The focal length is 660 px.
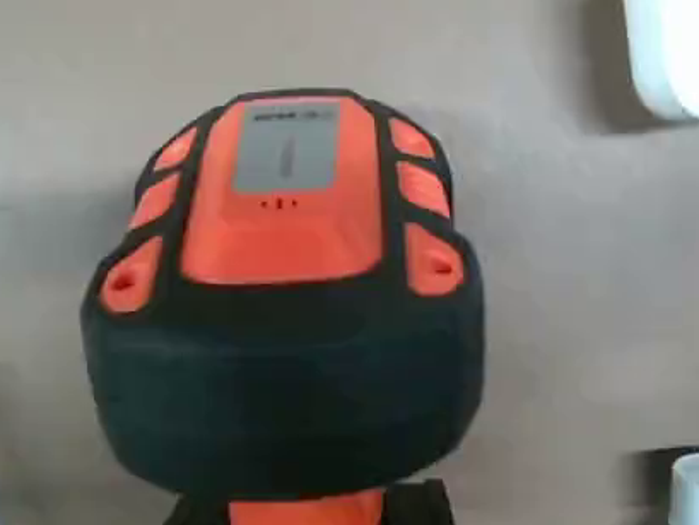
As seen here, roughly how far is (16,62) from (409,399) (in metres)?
0.19

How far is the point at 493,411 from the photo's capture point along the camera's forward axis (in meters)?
0.21

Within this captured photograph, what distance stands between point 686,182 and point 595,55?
48 mm

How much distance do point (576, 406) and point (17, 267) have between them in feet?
0.62

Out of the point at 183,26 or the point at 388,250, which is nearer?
the point at 388,250

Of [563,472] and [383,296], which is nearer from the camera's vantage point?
[383,296]

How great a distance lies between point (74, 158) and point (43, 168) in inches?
0.43

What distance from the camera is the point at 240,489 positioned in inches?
3.08

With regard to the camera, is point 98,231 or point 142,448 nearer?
point 142,448

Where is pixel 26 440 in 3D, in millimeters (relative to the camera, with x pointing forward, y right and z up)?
(226, -112, -62)

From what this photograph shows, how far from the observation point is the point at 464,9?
20.0 centimetres

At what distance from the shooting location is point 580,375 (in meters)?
0.21

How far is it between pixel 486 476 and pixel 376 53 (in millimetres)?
141

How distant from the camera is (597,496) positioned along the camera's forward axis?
0.22m

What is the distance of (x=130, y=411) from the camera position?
0.257ft

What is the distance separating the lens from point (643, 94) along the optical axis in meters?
0.17

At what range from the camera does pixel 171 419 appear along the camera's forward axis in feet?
0.25

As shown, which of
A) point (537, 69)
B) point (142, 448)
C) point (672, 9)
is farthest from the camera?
point (537, 69)

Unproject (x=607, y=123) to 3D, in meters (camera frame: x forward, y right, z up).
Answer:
(0.202, 0.078, 0.042)

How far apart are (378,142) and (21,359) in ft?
0.55

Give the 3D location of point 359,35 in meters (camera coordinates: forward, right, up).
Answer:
(0.202, 0.003, 0.068)

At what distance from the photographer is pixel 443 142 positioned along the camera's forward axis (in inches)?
8.08

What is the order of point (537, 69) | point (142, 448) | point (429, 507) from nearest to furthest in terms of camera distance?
point (142, 448), point (429, 507), point (537, 69)
